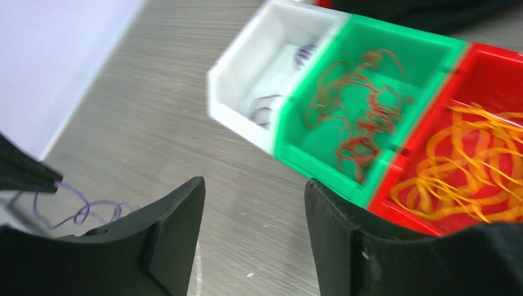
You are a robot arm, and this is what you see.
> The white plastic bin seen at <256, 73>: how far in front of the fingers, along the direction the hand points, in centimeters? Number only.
26.5
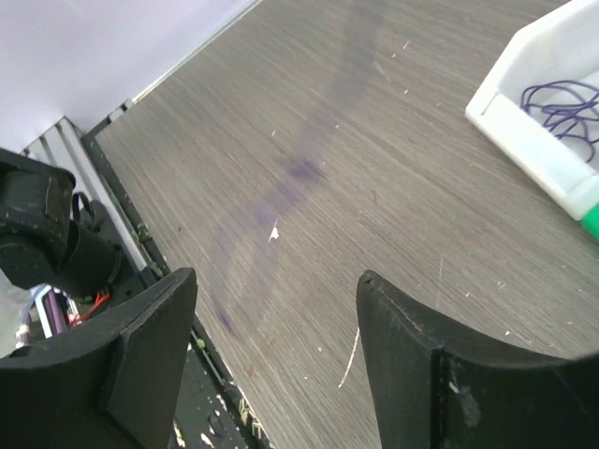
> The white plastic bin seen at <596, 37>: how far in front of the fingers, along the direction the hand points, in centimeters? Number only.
21.9
